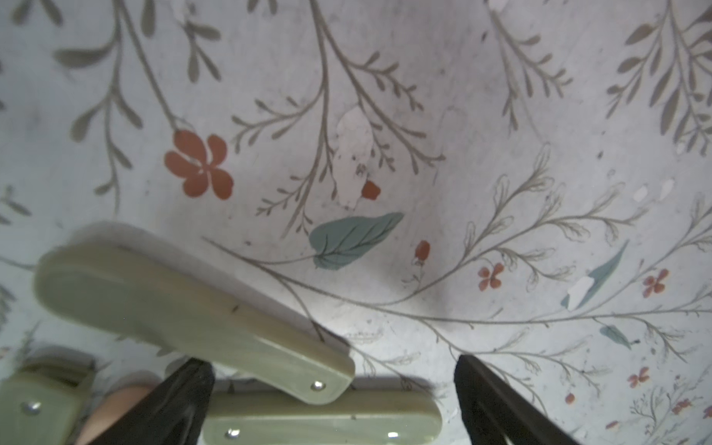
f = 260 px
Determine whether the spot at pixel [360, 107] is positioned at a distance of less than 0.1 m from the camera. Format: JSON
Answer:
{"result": true}
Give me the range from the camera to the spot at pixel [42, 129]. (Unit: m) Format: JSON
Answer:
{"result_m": 0.059}
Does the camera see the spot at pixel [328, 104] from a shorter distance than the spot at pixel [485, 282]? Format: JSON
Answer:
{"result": true}
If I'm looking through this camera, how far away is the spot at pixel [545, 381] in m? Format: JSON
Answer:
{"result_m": 0.130}
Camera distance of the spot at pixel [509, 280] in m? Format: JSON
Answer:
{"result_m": 0.105}
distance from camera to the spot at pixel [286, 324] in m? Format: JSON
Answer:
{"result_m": 0.089}
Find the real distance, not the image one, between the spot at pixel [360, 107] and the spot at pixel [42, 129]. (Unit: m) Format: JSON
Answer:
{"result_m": 0.081}
